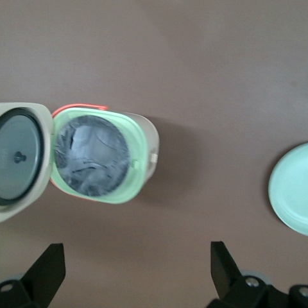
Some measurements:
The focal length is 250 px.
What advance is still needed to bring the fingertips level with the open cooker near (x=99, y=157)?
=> 25.2 cm.
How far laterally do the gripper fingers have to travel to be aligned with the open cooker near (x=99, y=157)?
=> 8.3 cm to the left.
